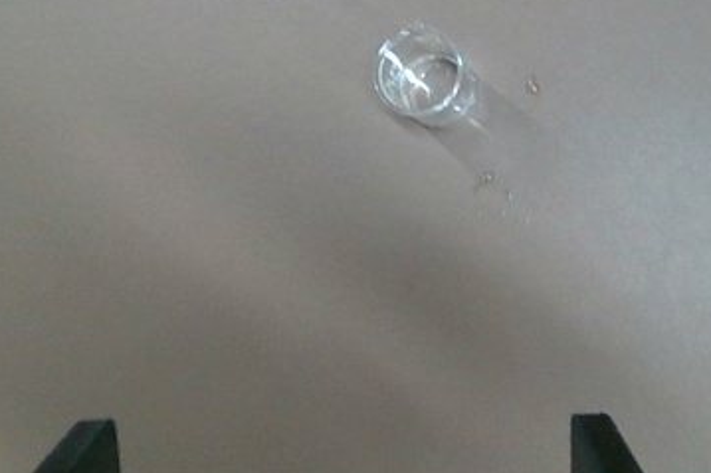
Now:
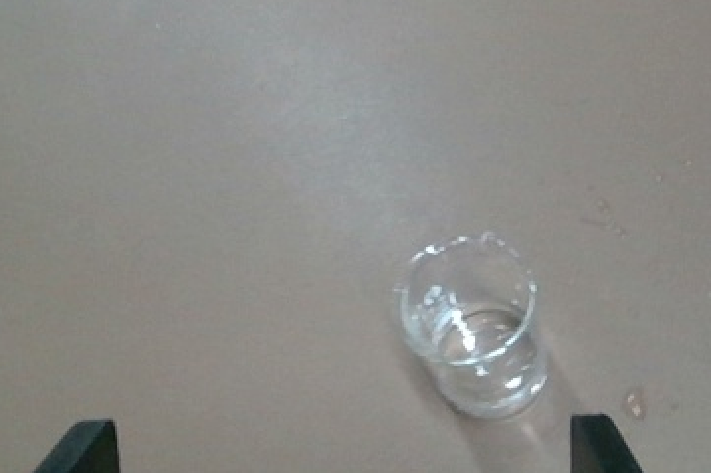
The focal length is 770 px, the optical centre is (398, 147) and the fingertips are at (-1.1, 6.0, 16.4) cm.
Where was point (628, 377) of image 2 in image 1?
[524, 69]
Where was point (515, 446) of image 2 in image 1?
[471, 134]
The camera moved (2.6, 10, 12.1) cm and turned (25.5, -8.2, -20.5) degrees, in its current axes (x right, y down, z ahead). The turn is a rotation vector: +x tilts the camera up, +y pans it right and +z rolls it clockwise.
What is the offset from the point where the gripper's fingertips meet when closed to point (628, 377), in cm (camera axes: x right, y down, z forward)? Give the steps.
Match in image 1: (524, 69)
Lens distortion: small
Corrected for the turn = (524, 69) rotated by (-25.5, 8.2, 20.5) degrees = (609, 498)
Parallax in y = 498 - 377 = 121 px
Pixels from centre = 498 - 147 = 351 px
Depth = (focal length * move down - pixels from centre * move ahead) / parallax = (770 * 10 - 351 * 12.1) / 121 = (7700 - 4247.1) / 121 = 3452.9 / 121 = 28.5 cm
Right of the camera = (x - centre x) * depth / focal length = (628 - 398) * 28.5 / 770 = 8.5 cm
Down from the camera = (y - centre y) * depth / focal length = (377 - 147) * 28.5 / 770 = 8.5 cm
Offset = (right, down, depth) - fingertips = (8.5, 8.5, 28.5) - (-1.1, 6.0, 16.4) = (9.6, 2.5, 12.1) cm
Between the fingers? no
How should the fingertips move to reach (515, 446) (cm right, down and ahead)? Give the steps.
Match in image 1: (471, 134)
Lens distortion: small
Corrected for the turn = (471, 134) rotated by (-25.5, 8.2, 20.5) degrees = (531, 549)
Parallax in y = 549 - 446 = 103 px
Pixels from centre = 549 - 147 = 402 px
Depth = (focal length * move down - pixels from centre * move ahead) / parallax = (770 * 10 - 402 * 12.1) / 103 = (7700 - 4864.2) / 103 = 2835.8 / 103 = 27.5 cm
Right of the camera = (x - centre x) * depth / focal length = (515 - 398) * 27.5 / 770 = 4.2 cm
Down from the camera = (y - centre y) * depth / focal length = (446 - 147) * 27.5 / 770 = 10.7 cm
Offset = (right, down, depth) - fingertips = (4.2, 10.7, 27.5) - (-1.1, 6.0, 16.4) = (5.3, 4.7, 11.1) cm
Between the fingers? no
